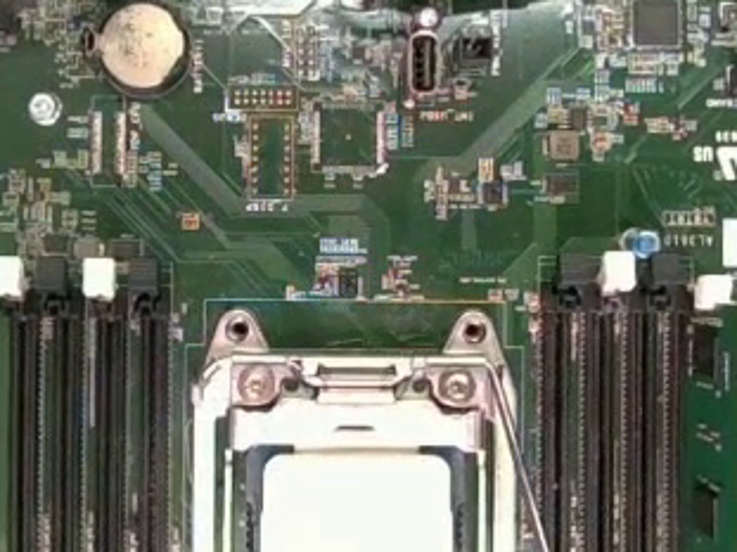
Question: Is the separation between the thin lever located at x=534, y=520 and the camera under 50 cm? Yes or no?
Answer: Yes

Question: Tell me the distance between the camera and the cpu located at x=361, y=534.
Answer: 21.5 cm

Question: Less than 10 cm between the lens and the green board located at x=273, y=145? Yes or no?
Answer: No

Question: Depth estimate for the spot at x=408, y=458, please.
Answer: 21.6 cm

